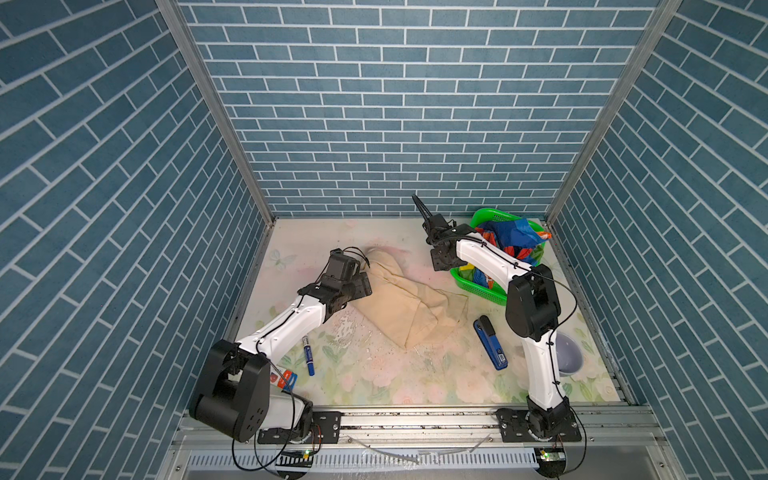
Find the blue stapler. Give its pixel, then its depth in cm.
(485, 329), 88.0 cm
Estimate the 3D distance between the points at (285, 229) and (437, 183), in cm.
64.6
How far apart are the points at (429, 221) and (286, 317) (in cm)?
44.3
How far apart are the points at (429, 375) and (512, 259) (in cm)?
43.2
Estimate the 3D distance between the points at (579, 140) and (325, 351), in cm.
108.8
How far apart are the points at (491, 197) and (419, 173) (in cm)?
32.4
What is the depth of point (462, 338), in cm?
91.5
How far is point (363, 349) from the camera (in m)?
0.891
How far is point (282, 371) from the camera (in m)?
0.831
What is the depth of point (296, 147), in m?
1.027
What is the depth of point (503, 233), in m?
0.940
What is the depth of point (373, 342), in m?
0.900
